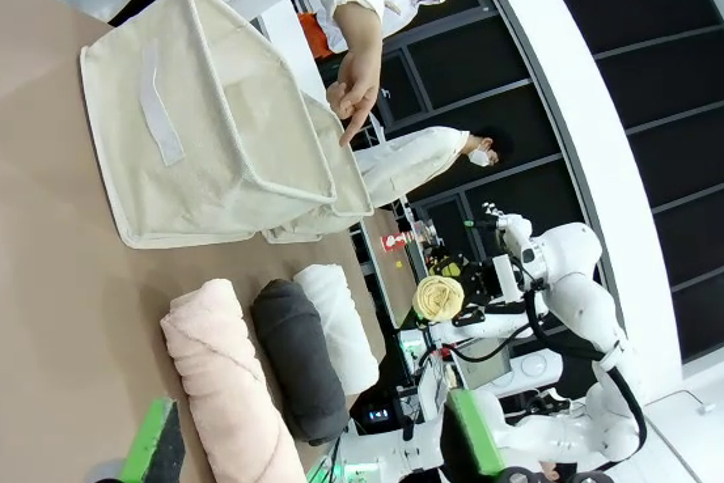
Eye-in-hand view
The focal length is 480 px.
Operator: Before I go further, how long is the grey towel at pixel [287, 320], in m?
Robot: 0.205 meters.
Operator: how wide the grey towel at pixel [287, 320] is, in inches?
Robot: 2.6 inches.
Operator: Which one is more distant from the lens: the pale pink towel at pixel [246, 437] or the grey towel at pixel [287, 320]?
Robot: The grey towel.
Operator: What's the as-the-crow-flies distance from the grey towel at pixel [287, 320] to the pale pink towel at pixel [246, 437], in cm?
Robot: 19.4 centimeters.
